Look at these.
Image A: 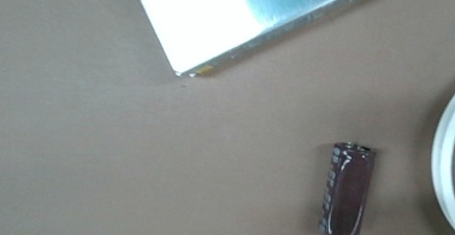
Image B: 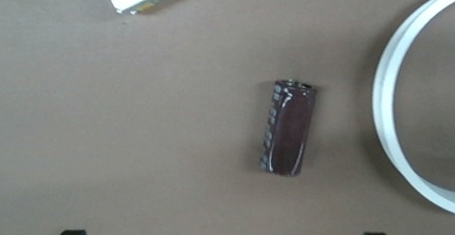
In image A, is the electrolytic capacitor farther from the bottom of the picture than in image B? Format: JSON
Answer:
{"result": "no"}
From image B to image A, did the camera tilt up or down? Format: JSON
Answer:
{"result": "up"}
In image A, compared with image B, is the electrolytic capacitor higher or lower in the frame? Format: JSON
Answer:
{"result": "lower"}
